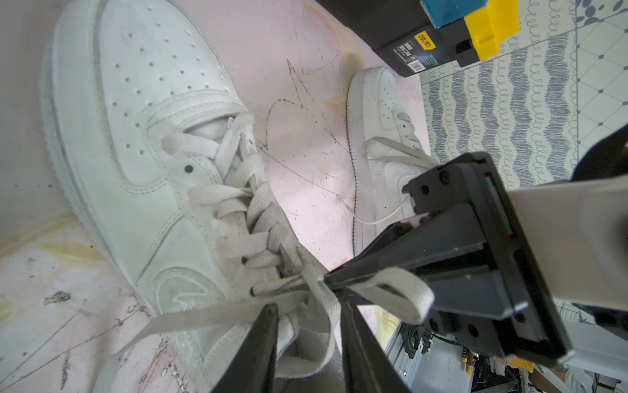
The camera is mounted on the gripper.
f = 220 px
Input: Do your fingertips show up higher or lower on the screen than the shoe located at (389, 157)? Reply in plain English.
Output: In the 2D image, the fingertips appear lower than the shoe located at (389, 157).
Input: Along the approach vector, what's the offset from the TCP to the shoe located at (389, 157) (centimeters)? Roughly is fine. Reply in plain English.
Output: Around 21 centimetres to go.
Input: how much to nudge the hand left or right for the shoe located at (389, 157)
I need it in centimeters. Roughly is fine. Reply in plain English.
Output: For the shoe located at (389, 157): 10 centimetres right.
